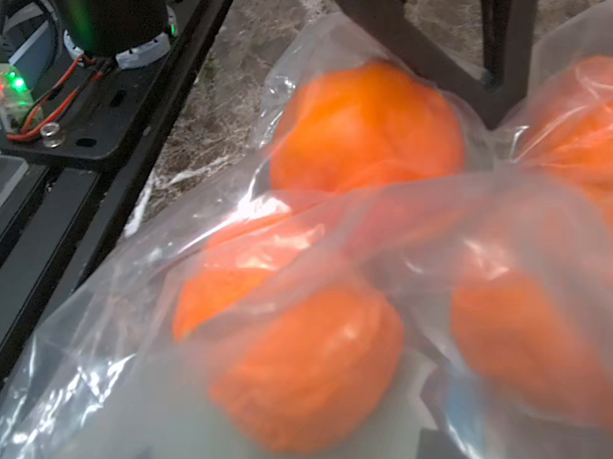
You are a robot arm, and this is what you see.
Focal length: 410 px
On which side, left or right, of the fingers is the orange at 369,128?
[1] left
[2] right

2

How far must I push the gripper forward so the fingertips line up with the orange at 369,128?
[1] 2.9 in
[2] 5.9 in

1

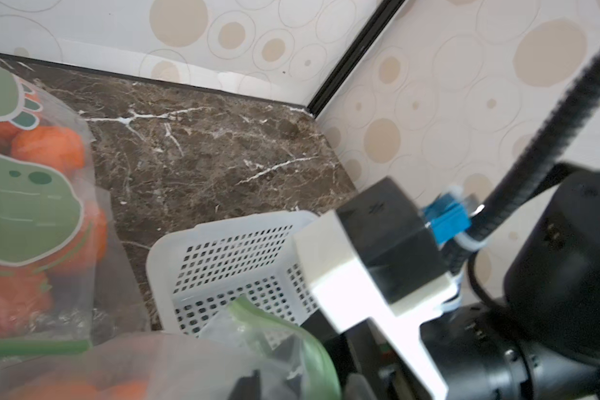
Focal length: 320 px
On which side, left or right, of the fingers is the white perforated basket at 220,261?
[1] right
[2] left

2

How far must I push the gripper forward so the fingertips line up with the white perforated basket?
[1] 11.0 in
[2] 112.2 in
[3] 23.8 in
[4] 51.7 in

1

